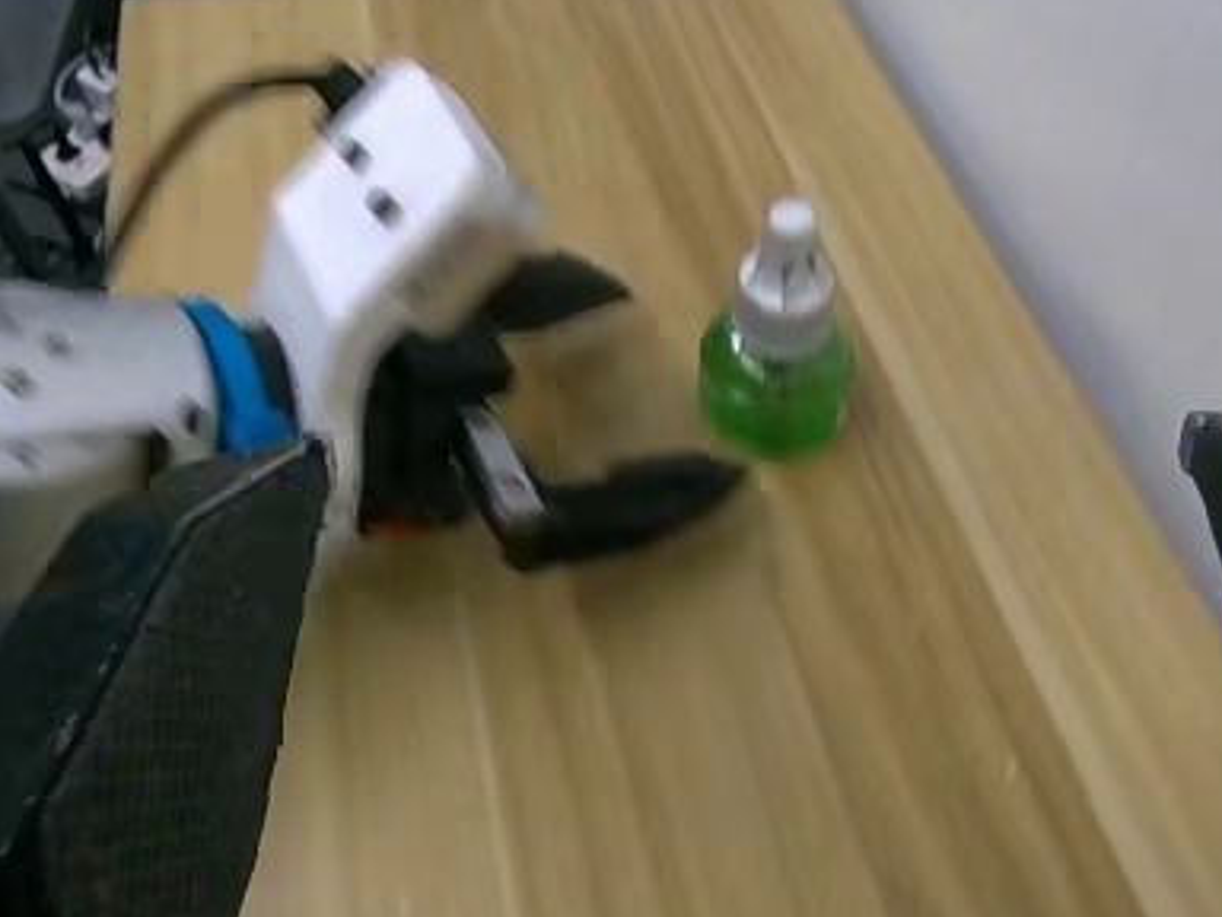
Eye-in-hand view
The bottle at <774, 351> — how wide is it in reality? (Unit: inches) 1.5 inches
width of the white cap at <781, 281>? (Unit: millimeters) Somewhere near 27 millimeters.
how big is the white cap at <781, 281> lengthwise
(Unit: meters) I'd guess 0.046 meters.
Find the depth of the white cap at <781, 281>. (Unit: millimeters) Somewhere near 338 millimeters.
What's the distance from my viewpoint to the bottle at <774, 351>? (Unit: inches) The depth is 13.8 inches.
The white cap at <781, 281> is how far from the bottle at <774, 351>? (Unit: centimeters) I get 2.3 centimeters.
